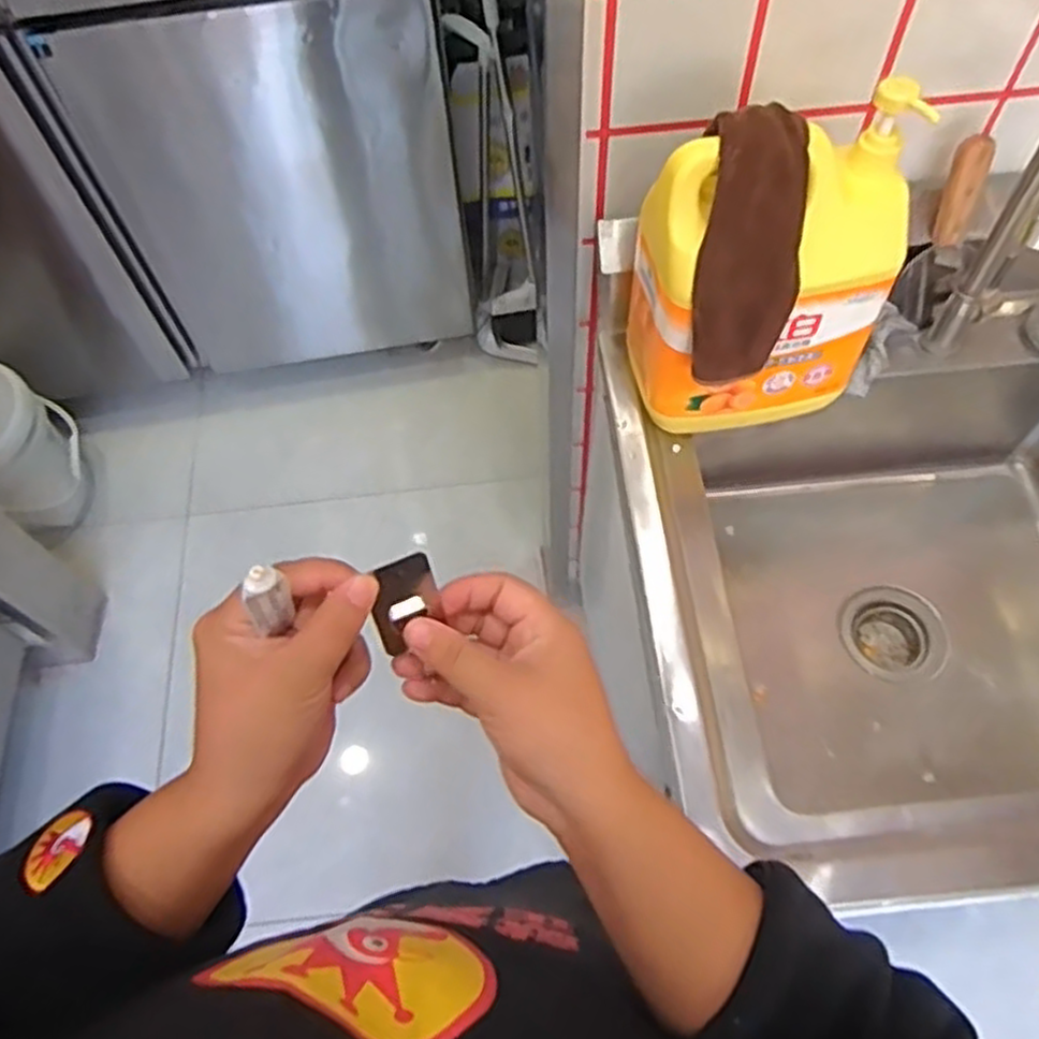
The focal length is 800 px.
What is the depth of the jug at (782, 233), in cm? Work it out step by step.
Edge pixels: (769, 103), (769, 423)
Actual size: about 26.7 cm
Size in pixels = 423 - 103 = 320 px
Distance from the camera = focal length * actual size / size in pixels = 800 * 26.7 / 320 = 66.8 cm
